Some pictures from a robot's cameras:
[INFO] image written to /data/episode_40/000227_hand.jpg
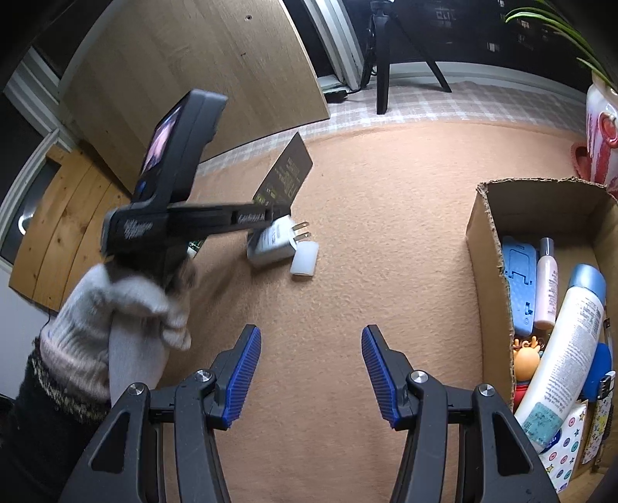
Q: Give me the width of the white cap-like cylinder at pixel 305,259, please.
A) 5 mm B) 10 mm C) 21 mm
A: C) 21 mm
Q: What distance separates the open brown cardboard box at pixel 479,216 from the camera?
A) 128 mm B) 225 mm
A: A) 128 mm
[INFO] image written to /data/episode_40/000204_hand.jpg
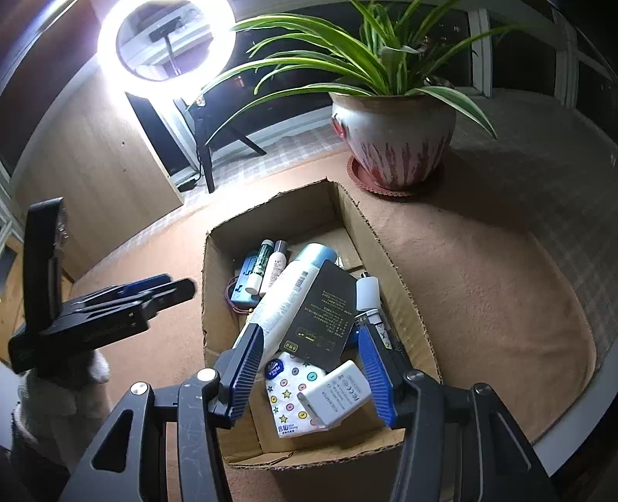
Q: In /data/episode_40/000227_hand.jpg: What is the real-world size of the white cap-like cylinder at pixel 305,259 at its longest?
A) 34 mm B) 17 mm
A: A) 34 mm
